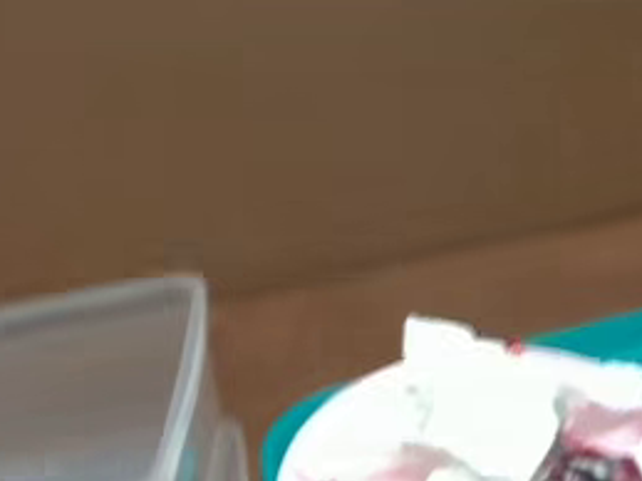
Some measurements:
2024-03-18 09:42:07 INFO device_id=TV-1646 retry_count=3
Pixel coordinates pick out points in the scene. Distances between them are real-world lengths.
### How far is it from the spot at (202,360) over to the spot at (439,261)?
approximately 32.5 centimeters

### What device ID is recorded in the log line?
TV-1646

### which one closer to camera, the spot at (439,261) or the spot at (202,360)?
the spot at (202,360)

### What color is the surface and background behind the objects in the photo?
Brown

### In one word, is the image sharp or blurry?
Blurry

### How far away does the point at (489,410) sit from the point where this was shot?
approximately 31.3 centimeters

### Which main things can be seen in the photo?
A clear plastic container, a teal item, and white material with pink and red patches

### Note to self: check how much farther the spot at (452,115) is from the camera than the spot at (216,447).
approximately 17.9 centimeters

